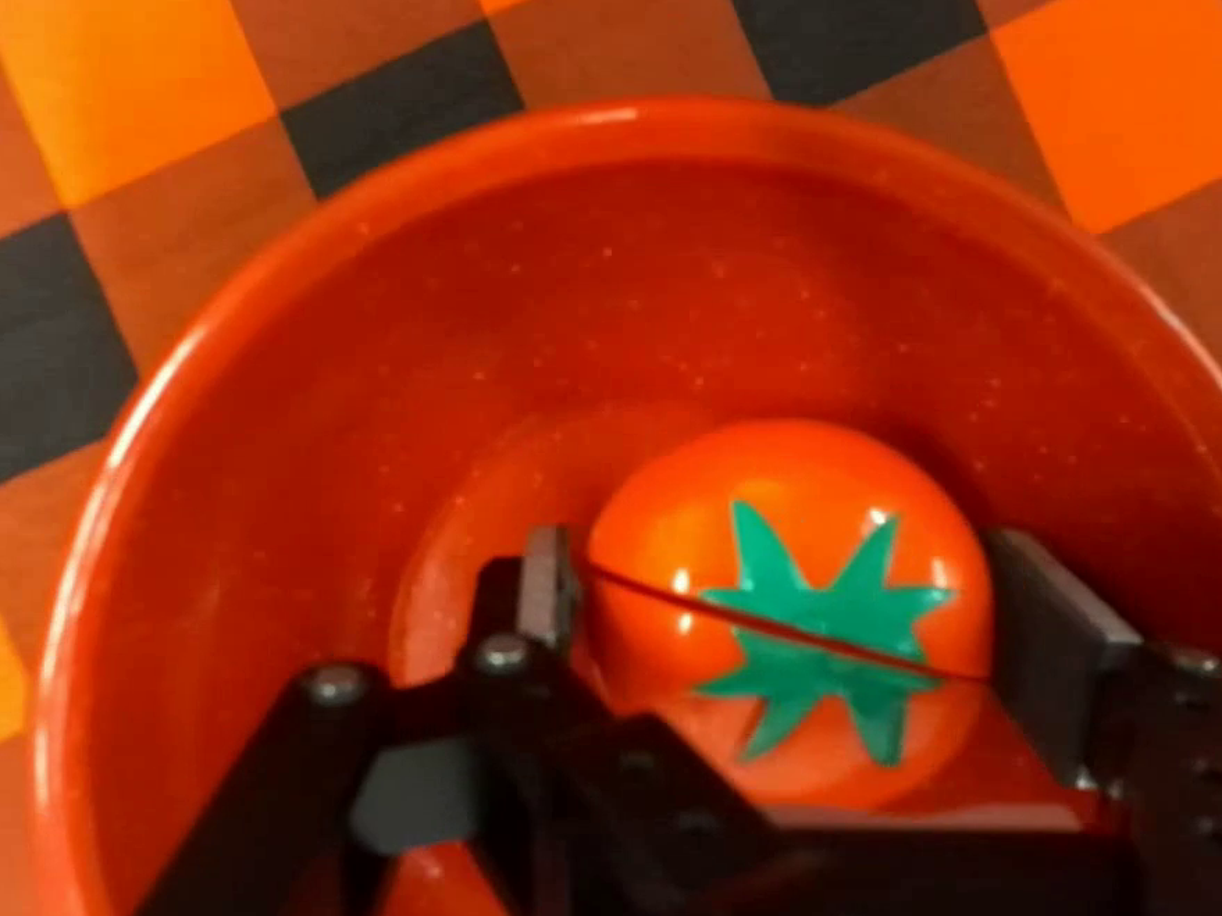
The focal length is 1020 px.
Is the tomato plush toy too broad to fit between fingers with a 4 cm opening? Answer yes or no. Yes.
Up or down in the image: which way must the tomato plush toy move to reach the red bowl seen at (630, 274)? Up.
